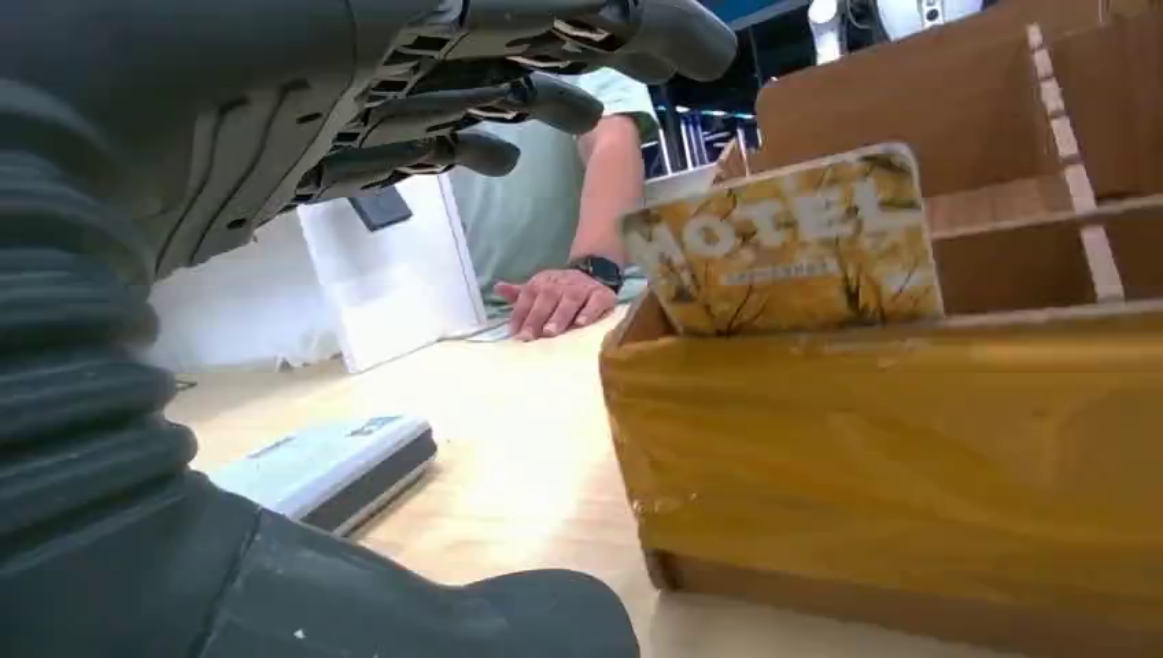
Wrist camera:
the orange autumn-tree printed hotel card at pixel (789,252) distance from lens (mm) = 110
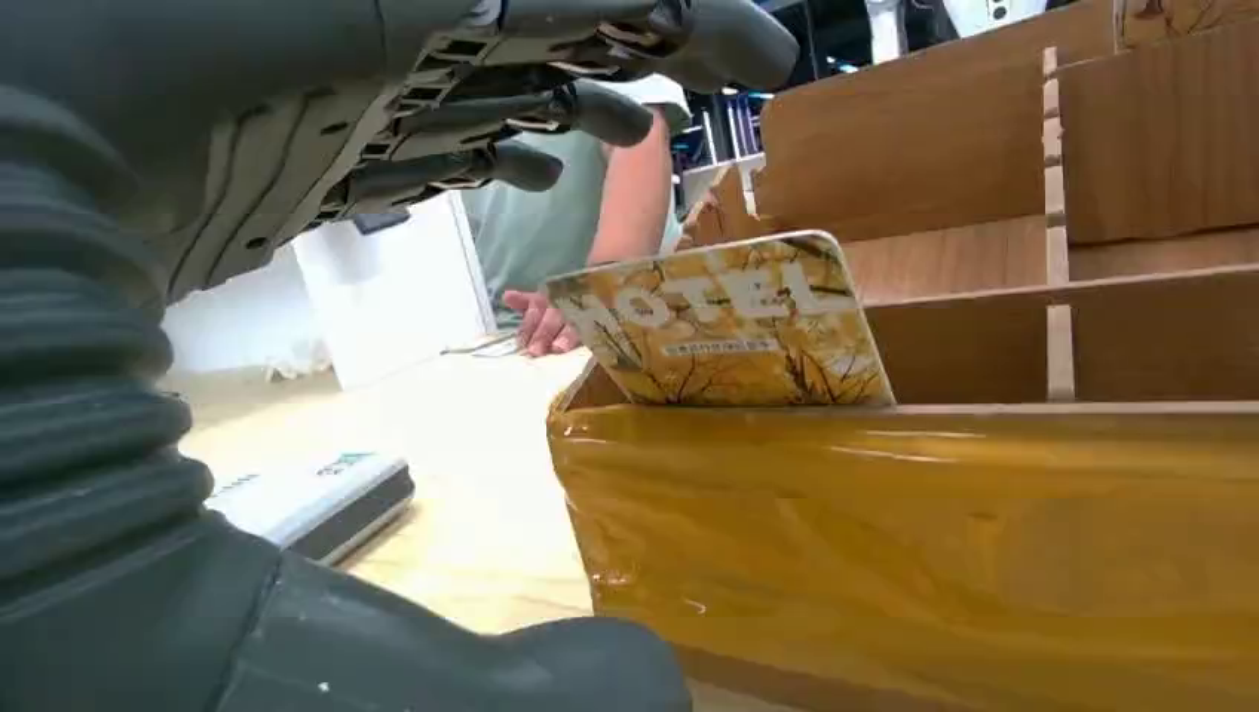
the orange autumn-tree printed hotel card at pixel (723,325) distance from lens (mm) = 109
